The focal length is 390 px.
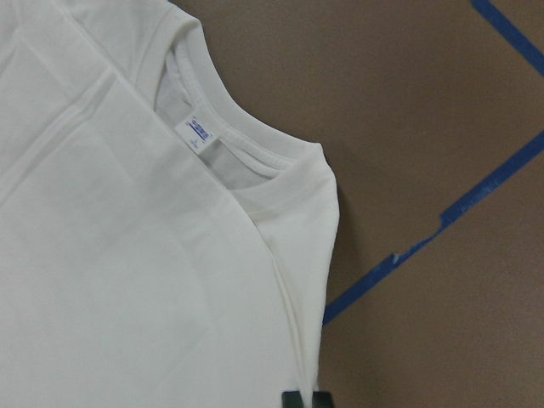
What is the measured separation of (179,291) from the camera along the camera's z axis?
0.316 metres

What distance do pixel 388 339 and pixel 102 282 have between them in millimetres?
240

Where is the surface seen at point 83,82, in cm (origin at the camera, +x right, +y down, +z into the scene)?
(-16.6, -10.6, 34.4)

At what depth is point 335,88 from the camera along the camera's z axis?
0.971 ft

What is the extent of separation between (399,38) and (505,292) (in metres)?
0.193

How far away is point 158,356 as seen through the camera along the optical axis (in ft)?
1.042

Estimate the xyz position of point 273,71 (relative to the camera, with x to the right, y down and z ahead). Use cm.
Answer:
(0.0, -10.2, 30.7)

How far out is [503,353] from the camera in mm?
269

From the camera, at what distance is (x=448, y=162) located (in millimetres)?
277

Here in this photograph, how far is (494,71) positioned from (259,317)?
0.237m

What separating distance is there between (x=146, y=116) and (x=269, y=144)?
109mm

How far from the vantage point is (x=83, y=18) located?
0.343 m

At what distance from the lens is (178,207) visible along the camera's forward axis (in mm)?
323

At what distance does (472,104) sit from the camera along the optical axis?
0.276 m

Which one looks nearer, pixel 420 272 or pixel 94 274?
pixel 420 272

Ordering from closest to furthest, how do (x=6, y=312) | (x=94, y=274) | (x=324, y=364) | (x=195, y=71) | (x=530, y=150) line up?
(x=530, y=150) < (x=324, y=364) < (x=195, y=71) < (x=94, y=274) < (x=6, y=312)

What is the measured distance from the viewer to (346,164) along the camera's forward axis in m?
0.294

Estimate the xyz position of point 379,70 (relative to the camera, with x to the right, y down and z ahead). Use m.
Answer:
(0.078, -0.097, 0.289)

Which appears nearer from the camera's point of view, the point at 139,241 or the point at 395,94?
the point at 395,94

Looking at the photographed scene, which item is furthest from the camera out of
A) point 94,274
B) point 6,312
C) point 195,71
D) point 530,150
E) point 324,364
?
point 6,312

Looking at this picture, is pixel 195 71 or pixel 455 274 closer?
pixel 455 274

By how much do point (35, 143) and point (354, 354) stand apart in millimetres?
329

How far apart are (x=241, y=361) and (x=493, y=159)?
0.226 m
